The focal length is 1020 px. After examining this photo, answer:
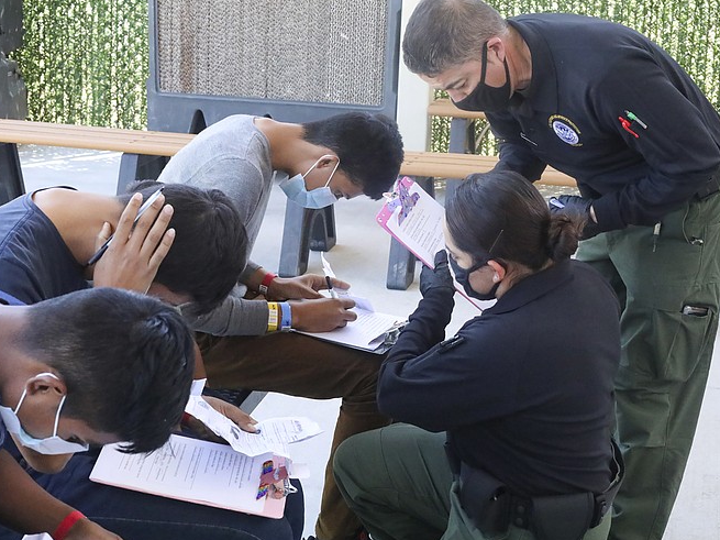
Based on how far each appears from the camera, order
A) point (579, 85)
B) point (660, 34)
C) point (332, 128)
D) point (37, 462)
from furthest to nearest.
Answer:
point (660, 34)
point (332, 128)
point (579, 85)
point (37, 462)

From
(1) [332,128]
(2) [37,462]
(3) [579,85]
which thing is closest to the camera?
(2) [37,462]

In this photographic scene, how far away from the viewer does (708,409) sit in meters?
3.73

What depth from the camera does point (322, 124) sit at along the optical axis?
2910 millimetres

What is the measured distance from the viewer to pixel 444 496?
2397 mm

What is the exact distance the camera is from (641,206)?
2.45 metres

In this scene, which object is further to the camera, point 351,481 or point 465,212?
point 351,481

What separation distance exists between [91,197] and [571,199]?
1.23 metres

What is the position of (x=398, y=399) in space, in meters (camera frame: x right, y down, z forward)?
(0.08, 0.27, 2.12)

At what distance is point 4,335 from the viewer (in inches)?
60.6

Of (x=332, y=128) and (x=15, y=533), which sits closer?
(x=15, y=533)

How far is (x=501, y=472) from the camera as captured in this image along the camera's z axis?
82.9 inches

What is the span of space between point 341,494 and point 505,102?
3.52 feet

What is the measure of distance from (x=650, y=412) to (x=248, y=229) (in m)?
1.14

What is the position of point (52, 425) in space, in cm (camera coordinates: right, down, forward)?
(-47, 24, 156)

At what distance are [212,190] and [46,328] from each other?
0.77 m

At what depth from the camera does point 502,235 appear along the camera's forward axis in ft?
6.69

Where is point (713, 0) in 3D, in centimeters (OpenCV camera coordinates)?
(211, -160, 611)

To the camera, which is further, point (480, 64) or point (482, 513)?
point (480, 64)

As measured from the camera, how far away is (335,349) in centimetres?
270

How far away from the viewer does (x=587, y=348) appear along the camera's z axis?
2024 millimetres

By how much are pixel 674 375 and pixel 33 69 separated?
5.80m

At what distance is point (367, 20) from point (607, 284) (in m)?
4.03
